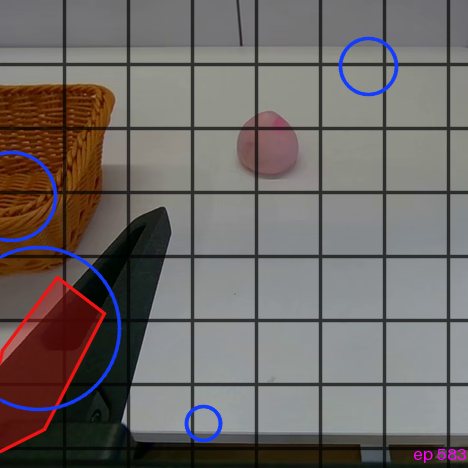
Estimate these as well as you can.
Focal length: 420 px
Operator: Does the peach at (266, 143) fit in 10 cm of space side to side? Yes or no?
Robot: yes
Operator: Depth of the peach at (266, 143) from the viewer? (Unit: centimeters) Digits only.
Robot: 39.4
